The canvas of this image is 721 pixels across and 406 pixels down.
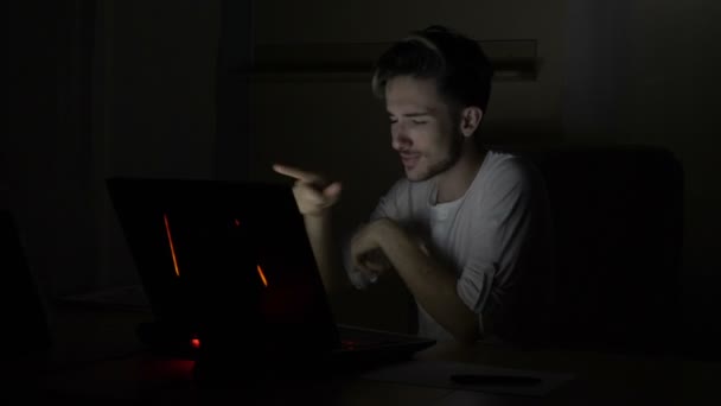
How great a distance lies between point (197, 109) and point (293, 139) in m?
0.37

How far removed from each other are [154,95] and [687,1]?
58.8 inches

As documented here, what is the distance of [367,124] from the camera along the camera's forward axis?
2.51 metres

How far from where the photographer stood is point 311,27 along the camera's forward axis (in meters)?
2.59

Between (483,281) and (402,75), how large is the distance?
0.53 metres

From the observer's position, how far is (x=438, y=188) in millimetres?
2191

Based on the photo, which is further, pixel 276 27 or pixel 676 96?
pixel 276 27

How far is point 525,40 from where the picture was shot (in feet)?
7.46

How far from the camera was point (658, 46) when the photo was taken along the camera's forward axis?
2.16 metres

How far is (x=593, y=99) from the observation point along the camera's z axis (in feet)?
7.25

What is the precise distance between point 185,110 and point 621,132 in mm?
1301

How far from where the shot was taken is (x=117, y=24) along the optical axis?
8.92 feet

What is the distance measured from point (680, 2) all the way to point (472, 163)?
0.57 meters

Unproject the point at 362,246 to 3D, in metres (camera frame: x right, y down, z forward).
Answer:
(0.00, 0.09, 2.12)

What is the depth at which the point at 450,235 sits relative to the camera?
2.13m

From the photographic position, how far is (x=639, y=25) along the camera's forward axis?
2.18 metres

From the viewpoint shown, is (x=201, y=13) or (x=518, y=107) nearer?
(x=518, y=107)

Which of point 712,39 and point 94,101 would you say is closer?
point 712,39

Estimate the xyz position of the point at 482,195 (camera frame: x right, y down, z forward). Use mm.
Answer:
(258, -16, 2086)

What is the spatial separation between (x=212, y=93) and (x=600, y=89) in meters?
1.14

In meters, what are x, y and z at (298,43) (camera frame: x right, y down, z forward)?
(-0.16, -0.42, 2.60)
